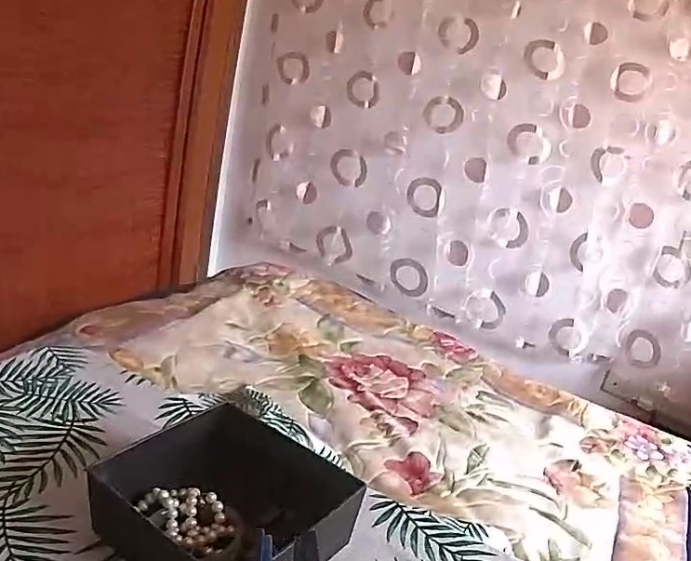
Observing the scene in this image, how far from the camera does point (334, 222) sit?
2329mm

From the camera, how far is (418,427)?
1.086m

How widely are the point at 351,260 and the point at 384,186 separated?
33.7cm

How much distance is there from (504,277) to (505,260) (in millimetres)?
67

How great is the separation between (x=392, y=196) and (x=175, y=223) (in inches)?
38.34

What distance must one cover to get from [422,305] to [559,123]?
0.890 meters

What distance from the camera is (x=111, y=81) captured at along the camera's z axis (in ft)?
3.712

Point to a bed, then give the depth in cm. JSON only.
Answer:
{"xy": [471, 433], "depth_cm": 111.7}

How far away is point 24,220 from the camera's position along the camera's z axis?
102.5 centimetres

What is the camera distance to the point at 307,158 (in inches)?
91.31

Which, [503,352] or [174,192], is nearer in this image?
[174,192]

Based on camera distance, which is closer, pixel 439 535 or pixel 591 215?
pixel 439 535

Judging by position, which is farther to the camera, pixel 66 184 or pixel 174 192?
pixel 174 192

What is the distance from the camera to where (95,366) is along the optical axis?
0.531 metres

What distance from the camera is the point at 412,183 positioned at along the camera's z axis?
85.38 inches

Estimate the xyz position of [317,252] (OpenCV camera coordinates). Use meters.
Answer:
(-0.114, -0.117, 2.384)

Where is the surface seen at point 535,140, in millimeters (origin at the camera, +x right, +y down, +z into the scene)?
(680, -527, 1951)

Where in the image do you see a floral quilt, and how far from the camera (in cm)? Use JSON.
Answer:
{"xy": [378, 377], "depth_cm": 125.1}

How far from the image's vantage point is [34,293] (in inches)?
43.27
